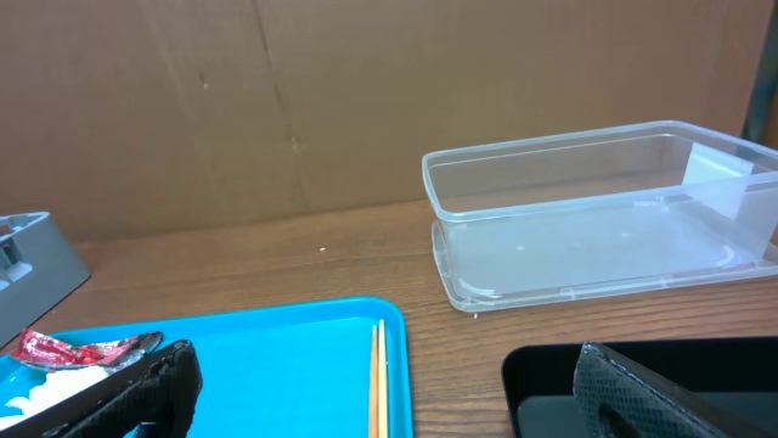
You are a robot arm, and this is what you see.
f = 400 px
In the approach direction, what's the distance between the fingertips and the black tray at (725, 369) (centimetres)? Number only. 12.2
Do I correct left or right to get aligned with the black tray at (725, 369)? right
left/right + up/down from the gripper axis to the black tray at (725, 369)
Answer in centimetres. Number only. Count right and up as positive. (22.2, -12.6)
